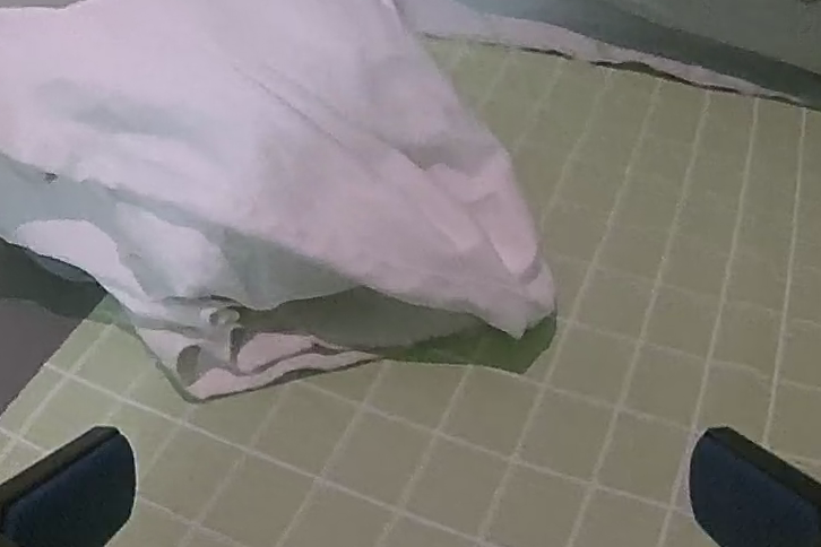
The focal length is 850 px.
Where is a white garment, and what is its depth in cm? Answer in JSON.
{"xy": [233, 135], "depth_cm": 42.4}
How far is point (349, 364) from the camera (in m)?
0.44
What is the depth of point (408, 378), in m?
0.43
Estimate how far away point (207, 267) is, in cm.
41.2
